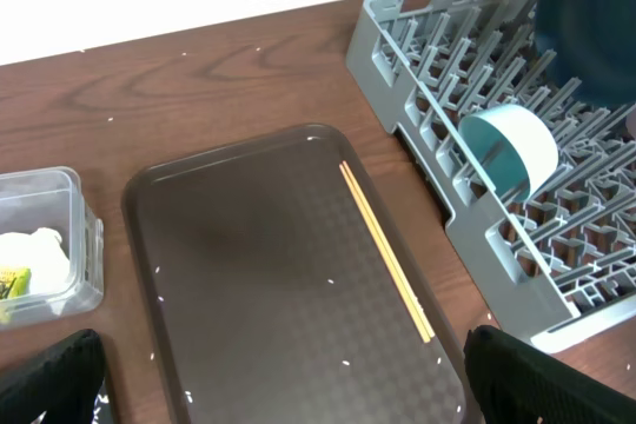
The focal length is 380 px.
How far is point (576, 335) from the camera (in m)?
0.41
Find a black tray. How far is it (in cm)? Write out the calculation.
Position in the image: (291, 348)
Edges: (153, 328), (414, 266)
Size in pixels = √((414 - 153)² + (328 - 266)²) = 268 px
Physical size ≈ 30.2 cm
Depth = focal length · physical size / size in pixels = 380 · 30.2 / 268 = 42.8 cm
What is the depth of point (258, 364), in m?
0.40
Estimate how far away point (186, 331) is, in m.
0.41
